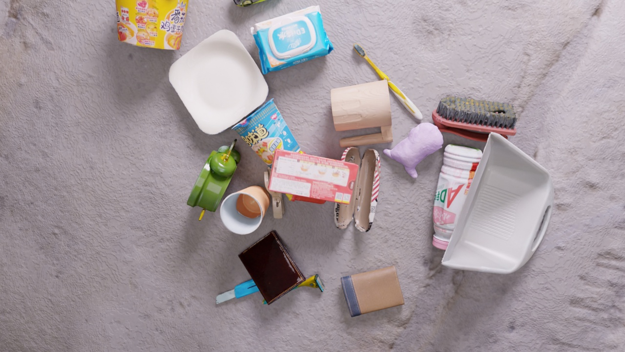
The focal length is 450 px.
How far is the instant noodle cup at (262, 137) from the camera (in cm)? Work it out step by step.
Edges: (269, 99), (298, 152)
Actual size across the line of sight ≈ 11.4 cm
Size in pixels = √((298 − 269)² + (152 − 99)²) = 60 px
Depth = focal length × actual size / size in pixels = 450 × 11.4 / 60 = 85.5 cm
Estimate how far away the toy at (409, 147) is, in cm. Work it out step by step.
Edges: (433, 124), (400, 163)
Actual size across the line of sight ≈ 9.6 cm
Size in pixels = √((433 − 400)² + (163 − 124)²) = 51 px
Depth = focal length × actual size / size in pixels = 450 × 9.6 / 51 = 84.7 cm
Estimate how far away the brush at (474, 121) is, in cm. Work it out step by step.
Edges: (432, 114), (515, 125)
Actual size across the line of sight ≈ 15.4 cm
Size in pixels = √((515 − 432)² + (125 − 114)²) = 84 px
Depth = focal length × actual size / size in pixels = 450 × 15.4 / 84 = 82.5 cm
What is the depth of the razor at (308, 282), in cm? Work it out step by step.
Edges: (262, 301), (324, 286)
Actual size across the line of sight ≈ 13.4 cm
Size in pixels = √((324 − 262)² + (301 − 286)²) = 64 px
Depth = focal length × actual size / size in pixels = 450 × 13.4 / 64 = 94.2 cm
